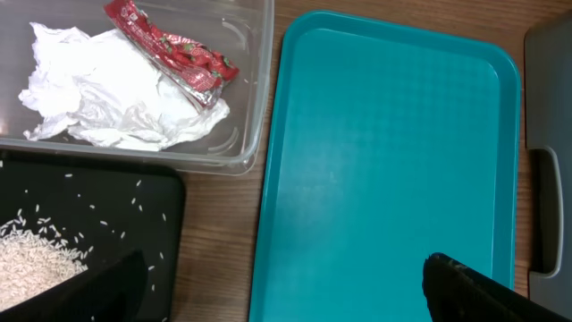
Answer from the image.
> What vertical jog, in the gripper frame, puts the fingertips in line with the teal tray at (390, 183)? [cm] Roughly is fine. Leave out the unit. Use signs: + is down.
10
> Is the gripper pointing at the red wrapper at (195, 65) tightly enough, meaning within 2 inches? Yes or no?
no
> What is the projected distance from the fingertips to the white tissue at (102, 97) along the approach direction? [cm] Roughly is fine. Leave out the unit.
21
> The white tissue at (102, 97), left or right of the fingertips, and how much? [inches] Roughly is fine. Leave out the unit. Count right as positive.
-7
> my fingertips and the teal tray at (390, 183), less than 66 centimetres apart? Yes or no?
yes
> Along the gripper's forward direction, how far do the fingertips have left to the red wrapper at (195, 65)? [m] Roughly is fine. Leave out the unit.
0.23
